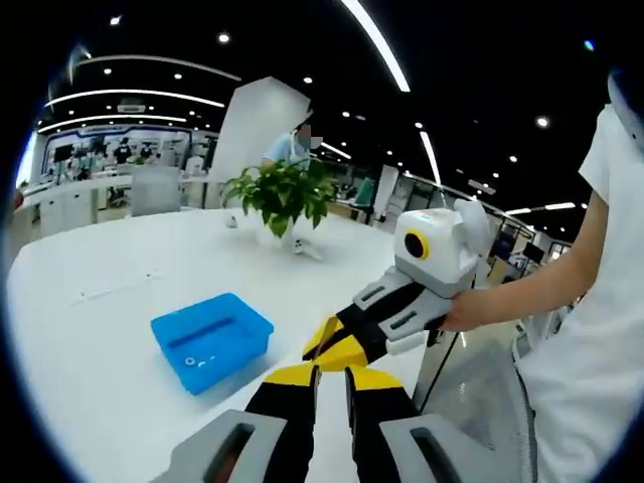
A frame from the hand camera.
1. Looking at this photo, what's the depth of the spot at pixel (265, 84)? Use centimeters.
212.4
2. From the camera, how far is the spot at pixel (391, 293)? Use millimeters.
194
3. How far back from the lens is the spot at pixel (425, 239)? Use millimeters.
153
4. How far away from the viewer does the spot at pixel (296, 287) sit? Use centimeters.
53.7
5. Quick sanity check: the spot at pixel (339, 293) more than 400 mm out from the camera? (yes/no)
Yes
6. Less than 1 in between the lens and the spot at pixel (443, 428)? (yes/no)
No
